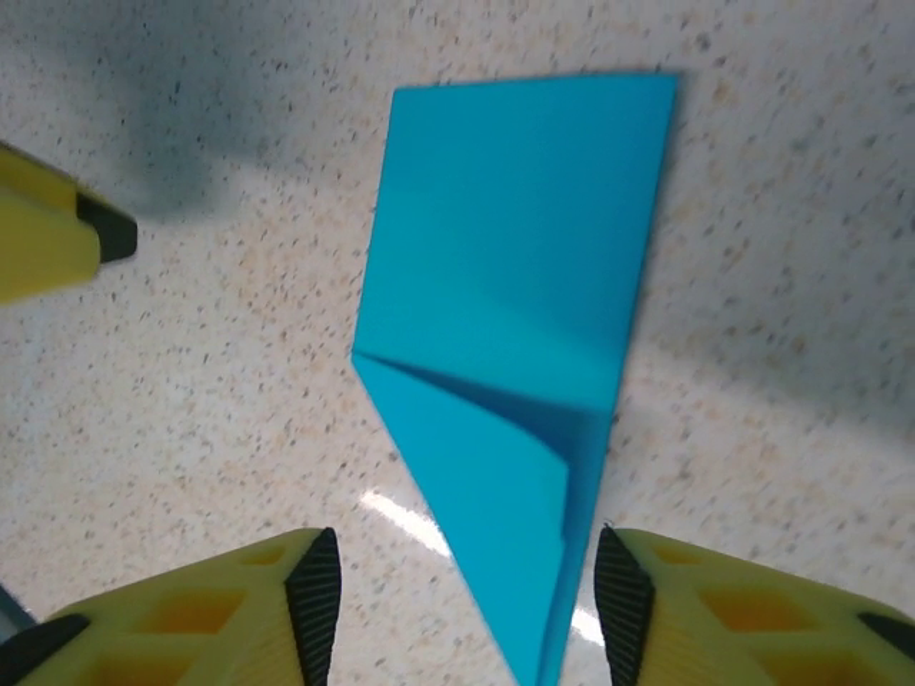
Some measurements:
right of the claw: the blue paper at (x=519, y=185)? yes
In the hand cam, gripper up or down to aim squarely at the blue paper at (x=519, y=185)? up
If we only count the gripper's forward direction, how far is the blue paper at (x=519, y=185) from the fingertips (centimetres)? 11.6 centimetres
